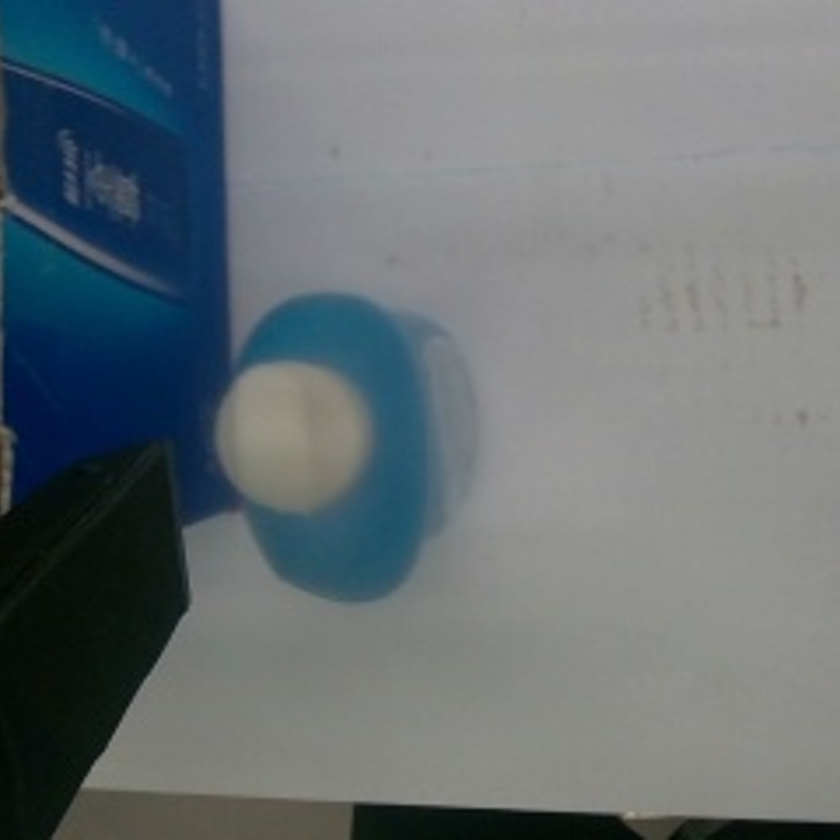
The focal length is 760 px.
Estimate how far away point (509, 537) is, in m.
0.34
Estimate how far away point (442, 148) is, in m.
0.34
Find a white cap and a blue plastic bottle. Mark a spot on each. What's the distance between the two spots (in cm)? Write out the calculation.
White cap: pixel (295, 428), depth ≈ 16.0 cm
Blue plastic bottle: pixel (344, 446), depth ≈ 16.2 cm
Offset in the image plane ≈ 1.1 cm
Depth offset = 16.2 − 16.0 = 0.2 cm
Total distance = √(offset in the image plane² + depth offset²) = √(1.1² + 0.2²) = 1.1 cm
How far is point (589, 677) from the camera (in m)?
0.34
